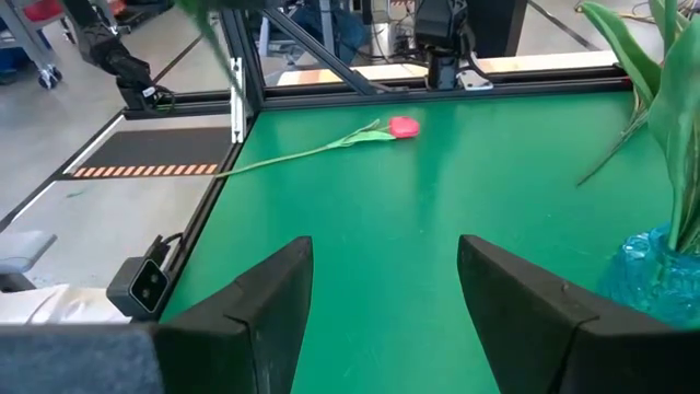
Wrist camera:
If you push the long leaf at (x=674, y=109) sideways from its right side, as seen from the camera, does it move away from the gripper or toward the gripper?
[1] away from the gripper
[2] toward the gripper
[2]
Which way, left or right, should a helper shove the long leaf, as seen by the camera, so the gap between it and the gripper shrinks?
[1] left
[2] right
[1]
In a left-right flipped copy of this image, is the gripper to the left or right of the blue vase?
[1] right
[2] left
[1]
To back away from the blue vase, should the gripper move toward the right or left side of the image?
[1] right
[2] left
[2]
